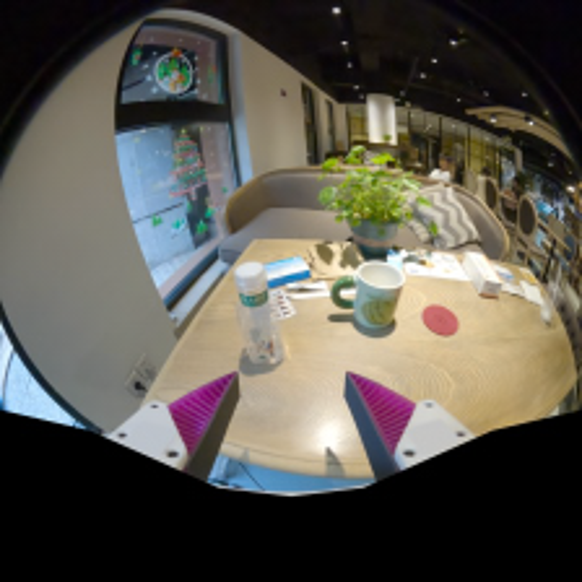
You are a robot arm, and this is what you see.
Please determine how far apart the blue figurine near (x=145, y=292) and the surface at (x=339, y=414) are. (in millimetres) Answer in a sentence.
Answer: I don't see any blue figurine in this image.
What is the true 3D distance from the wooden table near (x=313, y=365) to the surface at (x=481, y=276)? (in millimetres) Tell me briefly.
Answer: Looks like 487 millimeters.
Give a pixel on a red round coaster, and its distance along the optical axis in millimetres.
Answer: (x=440, y=320), 389 millimeters
